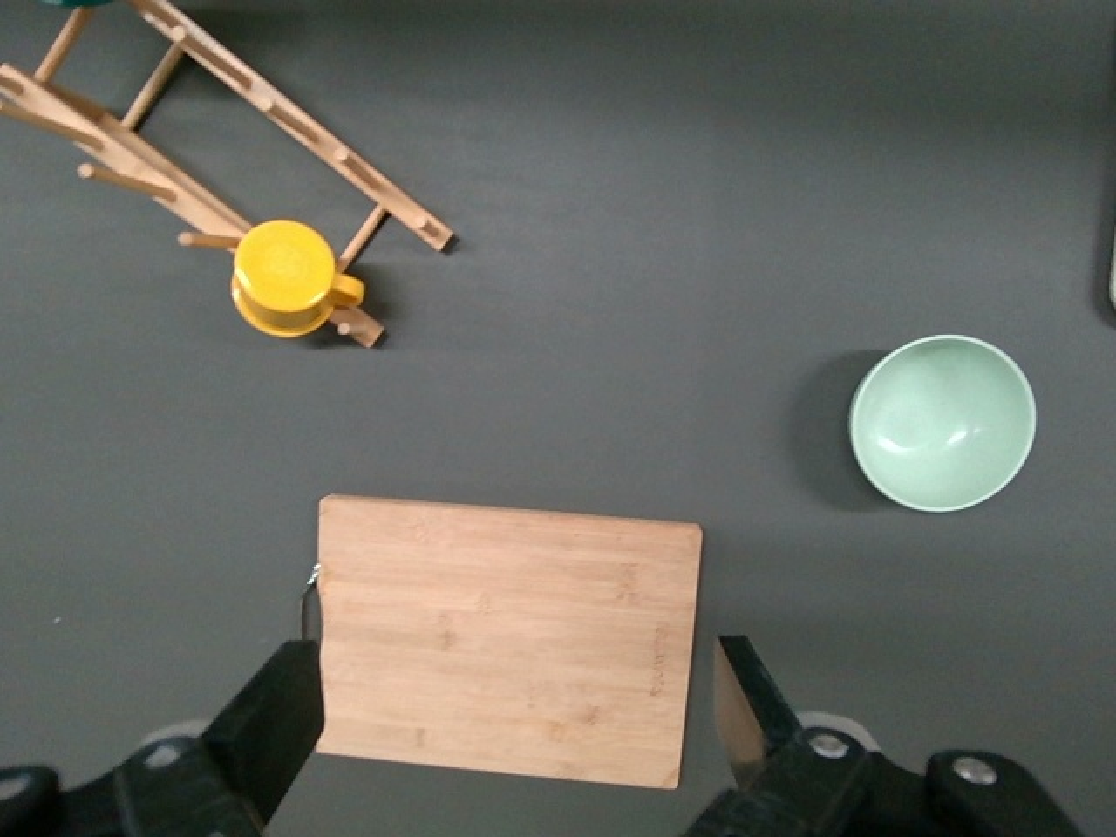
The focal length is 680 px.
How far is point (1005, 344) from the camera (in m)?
0.55
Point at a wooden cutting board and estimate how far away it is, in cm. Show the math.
Pixel: (506, 640)
Edge pixels: (324, 627), (689, 657)
Size in pixels = sqrt((689 - 324)^2 + (657 - 627)^2) = 366 px
True size: about 32.4 cm
Distance = focal length * true size / size in pixels = 680 * 32.4 / 366 = 60.2 cm
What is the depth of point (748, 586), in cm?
58.7
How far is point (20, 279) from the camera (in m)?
0.60
